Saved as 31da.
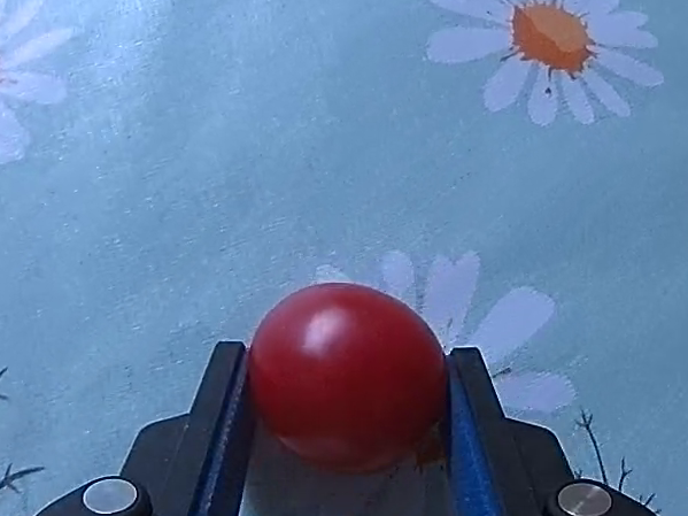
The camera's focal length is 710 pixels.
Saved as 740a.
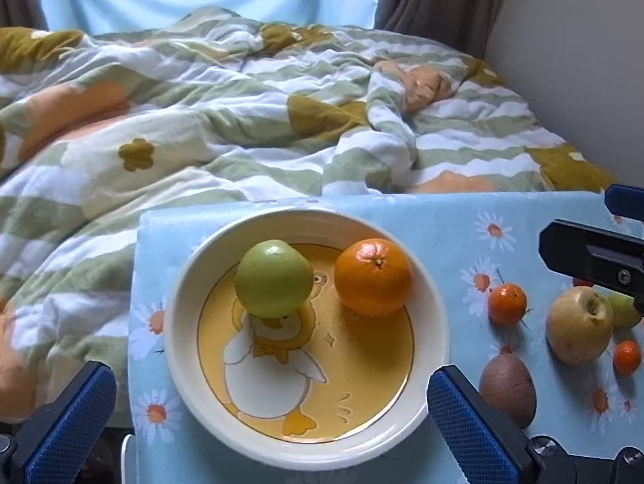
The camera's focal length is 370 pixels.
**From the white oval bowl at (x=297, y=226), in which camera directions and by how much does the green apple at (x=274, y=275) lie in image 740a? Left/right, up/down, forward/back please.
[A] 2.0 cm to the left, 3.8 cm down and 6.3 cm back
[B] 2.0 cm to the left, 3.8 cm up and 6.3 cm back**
A

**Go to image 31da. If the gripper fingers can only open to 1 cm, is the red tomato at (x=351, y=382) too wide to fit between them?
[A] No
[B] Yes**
B

